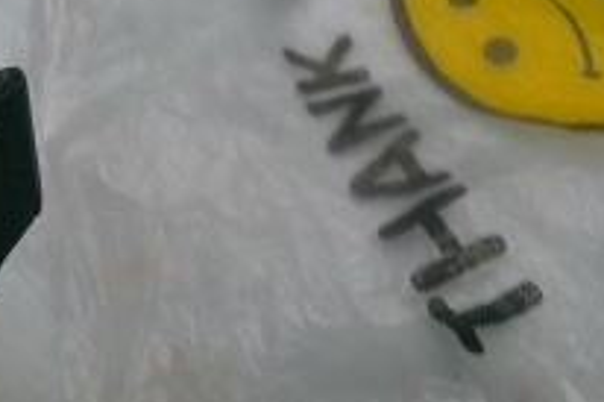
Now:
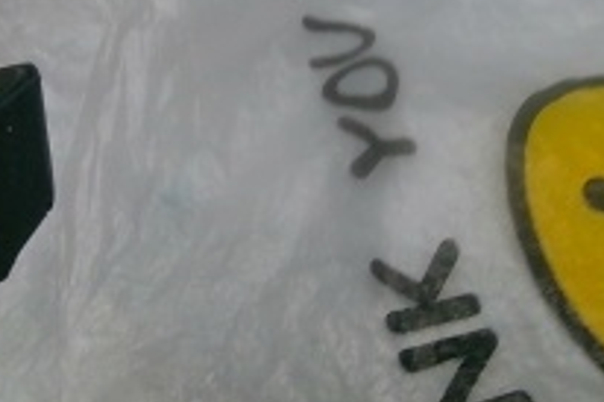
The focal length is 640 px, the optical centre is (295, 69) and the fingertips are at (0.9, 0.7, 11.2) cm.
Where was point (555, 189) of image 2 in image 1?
out of view
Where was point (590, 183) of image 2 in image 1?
out of view
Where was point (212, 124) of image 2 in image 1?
out of view
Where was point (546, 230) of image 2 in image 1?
[419, 23]
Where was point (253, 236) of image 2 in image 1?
[188, 32]
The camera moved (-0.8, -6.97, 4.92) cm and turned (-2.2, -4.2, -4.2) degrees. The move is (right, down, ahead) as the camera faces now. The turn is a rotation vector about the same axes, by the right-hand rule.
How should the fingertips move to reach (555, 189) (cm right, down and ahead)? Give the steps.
Same point in image 1: out of view, so can't triangulate
Depth by eye ≈ 19.4 cm
Right of the camera = (x - centre x) · depth / focal length = (555 - 295) · 19.4 / 640 = 7.9 cm
Down from the camera = (y - centre y) · depth / focal length = (189 - 69) · 19.4 / 640 = 3.6 cm
From the fingertips = (right, down, depth) - fingertips = (7.9, 3.6, 19.4) - (0.9, 0.7, 11.2) = (7.0, 2.9, 8.2) cm
Would the fingertips close on that exact spot? no
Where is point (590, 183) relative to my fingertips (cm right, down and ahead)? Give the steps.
Same point in image 1: out of view, so can't triangulate
Depth by eye ≈ 19.4 cm
Right of the camera = (x - centre x) · depth / focal length = (590 - 295) · 19.4 / 640 = 8.9 cm
Down from the camera = (y - centre y) · depth / focal length = (183 - 69) · 19.4 / 640 = 3.5 cm
From the fingertips = (right, down, depth) - fingertips = (8.9, 3.5, 19.4) - (0.9, 0.7, 11.2) = (8.0, 2.8, 8.2) cm
Would the fingertips close on that exact spot? no
